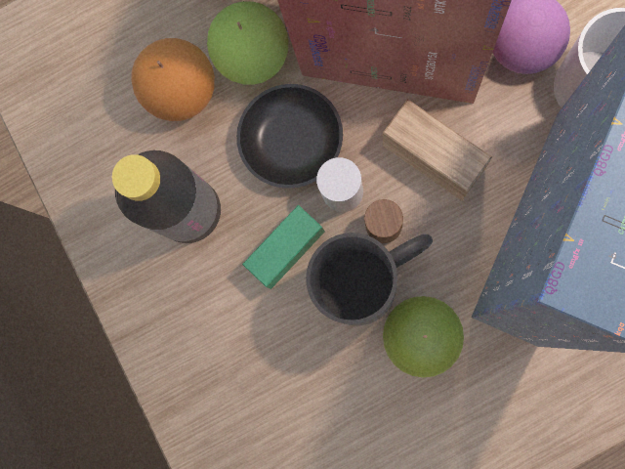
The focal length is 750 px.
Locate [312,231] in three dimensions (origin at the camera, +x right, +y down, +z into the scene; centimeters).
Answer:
(0.0, -0.3, 61.7)

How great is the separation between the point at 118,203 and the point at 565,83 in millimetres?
366

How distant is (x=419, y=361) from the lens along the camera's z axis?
1.868 ft

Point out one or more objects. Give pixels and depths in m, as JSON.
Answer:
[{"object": "mug", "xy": [357, 276], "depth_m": 0.633}, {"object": "bottle", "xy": [165, 196], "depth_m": 0.541}, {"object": "block", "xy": [283, 247], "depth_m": 0.617}, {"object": "ball", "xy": [532, 35], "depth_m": 0.587}]

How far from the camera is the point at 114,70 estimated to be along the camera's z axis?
68.4 centimetres

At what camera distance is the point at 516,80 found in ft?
2.120

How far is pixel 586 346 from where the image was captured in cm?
44.0

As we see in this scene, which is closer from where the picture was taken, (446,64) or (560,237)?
(560,237)

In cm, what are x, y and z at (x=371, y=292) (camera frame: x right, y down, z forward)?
(5.0, 4.9, 63.0)

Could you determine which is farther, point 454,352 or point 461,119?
point 461,119

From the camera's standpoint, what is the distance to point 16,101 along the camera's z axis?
690 millimetres

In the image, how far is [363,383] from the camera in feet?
2.050

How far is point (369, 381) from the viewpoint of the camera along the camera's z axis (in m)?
0.625

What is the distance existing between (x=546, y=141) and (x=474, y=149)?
7.6 cm

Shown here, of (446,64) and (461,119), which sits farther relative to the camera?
(461,119)

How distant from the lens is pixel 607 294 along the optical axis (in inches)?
13.42

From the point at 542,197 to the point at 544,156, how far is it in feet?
0.364

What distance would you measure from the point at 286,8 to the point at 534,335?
28.8 centimetres
